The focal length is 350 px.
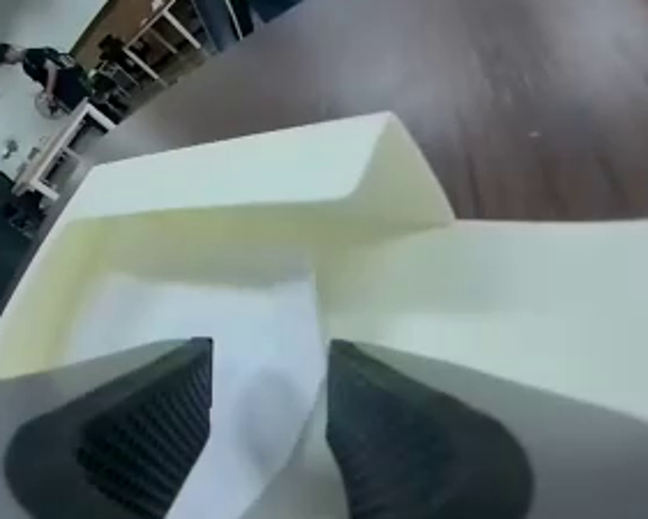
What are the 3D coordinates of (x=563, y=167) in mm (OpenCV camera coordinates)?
(86, -28, 111)

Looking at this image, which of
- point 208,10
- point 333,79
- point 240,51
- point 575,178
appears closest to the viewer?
point 575,178

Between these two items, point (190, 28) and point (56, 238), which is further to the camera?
point (190, 28)

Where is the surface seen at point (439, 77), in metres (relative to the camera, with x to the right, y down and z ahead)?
(0.062, -0.089, 0.158)

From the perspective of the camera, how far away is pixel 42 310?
0.571 ft

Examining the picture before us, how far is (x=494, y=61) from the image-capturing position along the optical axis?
14.2cm

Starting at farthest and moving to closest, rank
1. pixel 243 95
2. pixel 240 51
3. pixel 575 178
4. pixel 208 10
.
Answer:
pixel 208 10 → pixel 240 51 → pixel 243 95 → pixel 575 178

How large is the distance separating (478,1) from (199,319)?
0.772ft

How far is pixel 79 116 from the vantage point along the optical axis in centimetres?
190.0

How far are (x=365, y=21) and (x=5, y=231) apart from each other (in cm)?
88.1

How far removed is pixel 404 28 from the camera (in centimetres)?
18.7

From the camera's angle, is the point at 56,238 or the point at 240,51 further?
the point at 240,51

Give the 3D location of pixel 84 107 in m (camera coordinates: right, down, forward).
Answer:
(-1.694, -1.017, 1.909)

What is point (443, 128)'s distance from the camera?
0.479ft

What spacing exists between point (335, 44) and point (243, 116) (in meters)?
0.09

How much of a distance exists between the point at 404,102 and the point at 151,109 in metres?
0.43

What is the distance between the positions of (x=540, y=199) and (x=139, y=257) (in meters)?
0.20

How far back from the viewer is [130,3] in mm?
3628

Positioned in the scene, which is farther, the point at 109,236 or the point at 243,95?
the point at 243,95

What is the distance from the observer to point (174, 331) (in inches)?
6.84

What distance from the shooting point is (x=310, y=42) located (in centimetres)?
24.6

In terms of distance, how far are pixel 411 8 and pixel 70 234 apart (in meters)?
0.26

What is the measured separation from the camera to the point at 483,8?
15.6 centimetres
